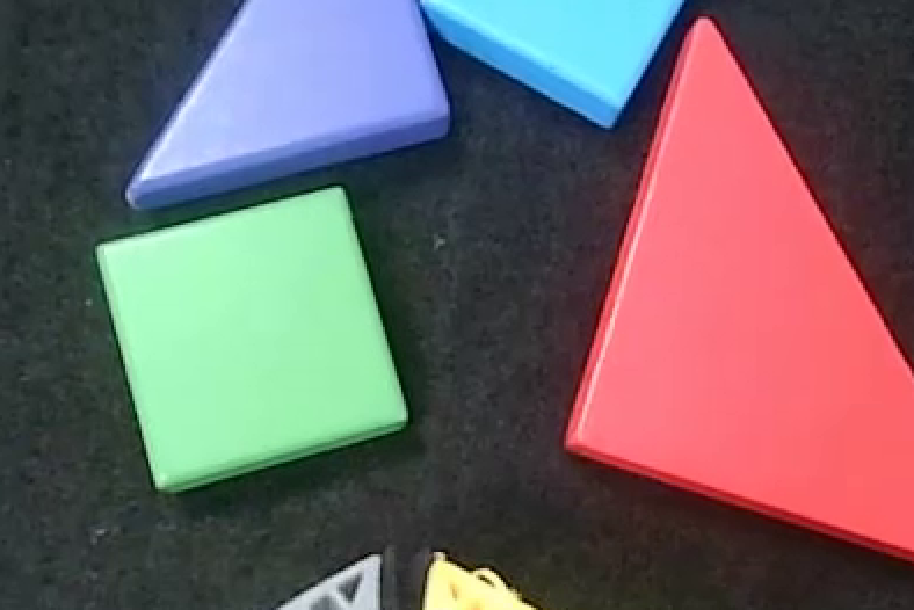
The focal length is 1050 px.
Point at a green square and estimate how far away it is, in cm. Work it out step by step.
Pixel: (251, 337)
Edges: (125, 371), (375, 307)
Size in the image = √((375 - 125)² + (371 - 307)²) = 258 px
Real size ≈ 3.8 cm
Depth = focal length · real size / size in the image = 1050 · 3.8 / 258 = 15.5 cm
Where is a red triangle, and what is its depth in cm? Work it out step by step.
Pixel: (750, 383)
Edges: (590, 456), (868, 298)
Size in the image = √((868 - 590)² + (456 - 298)²) = 320 px
Real size ≈ 5.1 cm
Depth = focal length · real size / size in the image = 1050 · 5.1 / 320 = 16.7 cm
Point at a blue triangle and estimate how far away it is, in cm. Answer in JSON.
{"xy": [576, 28], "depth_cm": 16.7}
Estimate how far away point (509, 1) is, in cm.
16.8
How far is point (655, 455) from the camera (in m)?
0.16
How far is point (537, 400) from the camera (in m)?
0.17
